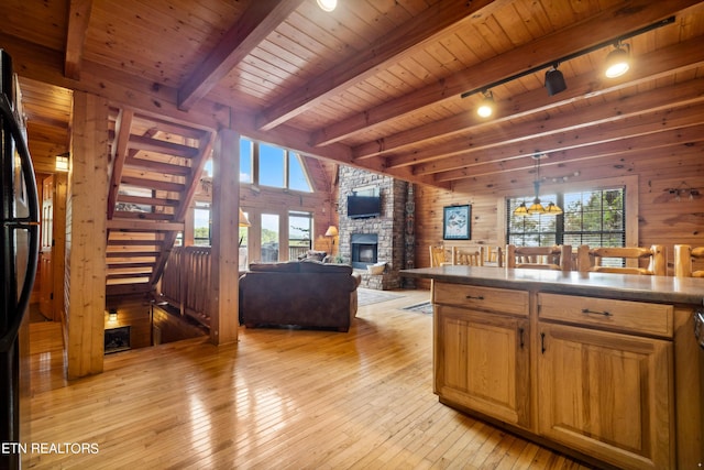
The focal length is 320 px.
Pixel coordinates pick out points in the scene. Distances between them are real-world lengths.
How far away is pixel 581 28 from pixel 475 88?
28.6 inches

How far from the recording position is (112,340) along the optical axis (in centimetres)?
519

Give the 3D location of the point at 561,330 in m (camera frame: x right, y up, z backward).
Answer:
(1.09, -0.50, -1.64)

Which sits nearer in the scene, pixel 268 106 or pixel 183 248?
pixel 268 106

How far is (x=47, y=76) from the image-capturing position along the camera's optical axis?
239 cm

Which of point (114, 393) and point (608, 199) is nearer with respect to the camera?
point (114, 393)

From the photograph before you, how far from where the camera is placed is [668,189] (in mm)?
4875

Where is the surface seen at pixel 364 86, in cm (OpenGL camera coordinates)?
(12, 139, -295)

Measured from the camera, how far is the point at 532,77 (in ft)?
9.16

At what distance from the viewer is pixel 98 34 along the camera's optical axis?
2.21 m

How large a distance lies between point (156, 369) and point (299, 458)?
5.84 ft

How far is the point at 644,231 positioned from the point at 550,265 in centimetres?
397

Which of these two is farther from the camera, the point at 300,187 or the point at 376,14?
the point at 300,187

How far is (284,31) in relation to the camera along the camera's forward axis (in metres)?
2.13

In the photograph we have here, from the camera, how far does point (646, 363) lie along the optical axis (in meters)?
1.42

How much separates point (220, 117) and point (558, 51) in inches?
118

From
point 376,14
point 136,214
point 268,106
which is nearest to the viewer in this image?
point 376,14

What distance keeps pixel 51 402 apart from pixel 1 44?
8.10 ft

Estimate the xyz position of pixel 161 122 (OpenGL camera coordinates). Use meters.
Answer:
(-2.04, 1.20, -3.38)

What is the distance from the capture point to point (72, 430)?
6.01 feet

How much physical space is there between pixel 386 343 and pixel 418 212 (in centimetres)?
505

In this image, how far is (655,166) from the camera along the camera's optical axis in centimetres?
496

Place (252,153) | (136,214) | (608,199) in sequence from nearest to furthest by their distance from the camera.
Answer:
(136,214) < (608,199) < (252,153)
